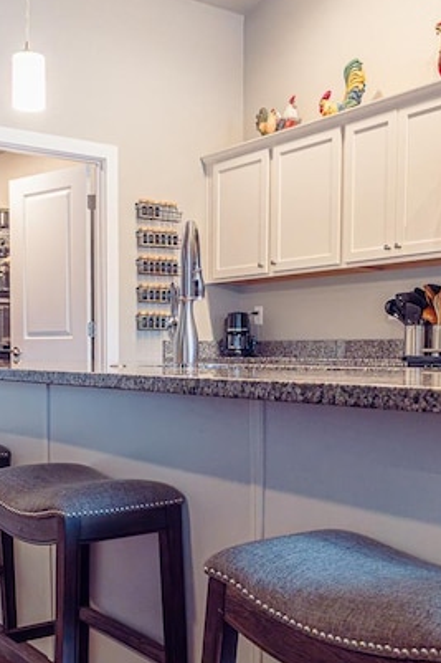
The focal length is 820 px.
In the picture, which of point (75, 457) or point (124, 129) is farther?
point (124, 129)

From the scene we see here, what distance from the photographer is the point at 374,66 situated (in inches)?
191

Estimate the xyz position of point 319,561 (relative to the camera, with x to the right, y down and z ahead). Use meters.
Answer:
(0.14, 0.32, 1.14)

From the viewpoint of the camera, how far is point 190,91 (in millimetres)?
5482

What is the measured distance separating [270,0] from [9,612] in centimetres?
434

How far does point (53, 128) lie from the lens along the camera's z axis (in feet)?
15.8

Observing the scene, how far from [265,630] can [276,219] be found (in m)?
4.08

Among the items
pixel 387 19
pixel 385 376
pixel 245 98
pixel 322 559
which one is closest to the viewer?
pixel 322 559

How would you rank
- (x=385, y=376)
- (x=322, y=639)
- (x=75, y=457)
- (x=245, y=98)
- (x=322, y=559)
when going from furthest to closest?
(x=245, y=98)
(x=75, y=457)
(x=385, y=376)
(x=322, y=559)
(x=322, y=639)

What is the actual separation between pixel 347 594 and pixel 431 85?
357 cm

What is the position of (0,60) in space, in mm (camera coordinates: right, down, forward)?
(-1189, -1408, 4663)

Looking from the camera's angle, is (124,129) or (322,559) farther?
(124,129)

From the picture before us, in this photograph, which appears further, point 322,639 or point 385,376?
point 385,376

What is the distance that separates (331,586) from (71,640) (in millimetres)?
749

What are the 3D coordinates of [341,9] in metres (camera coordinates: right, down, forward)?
(0.63, -1.69, 5.05)

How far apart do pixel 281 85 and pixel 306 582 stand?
15.5 feet

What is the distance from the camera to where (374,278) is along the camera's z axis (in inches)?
189

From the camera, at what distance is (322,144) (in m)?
4.75

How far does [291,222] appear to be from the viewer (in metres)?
4.90

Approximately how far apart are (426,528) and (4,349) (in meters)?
4.80

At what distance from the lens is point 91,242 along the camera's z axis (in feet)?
16.4

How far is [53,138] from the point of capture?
15.8 feet

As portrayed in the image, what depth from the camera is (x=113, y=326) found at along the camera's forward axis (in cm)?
499
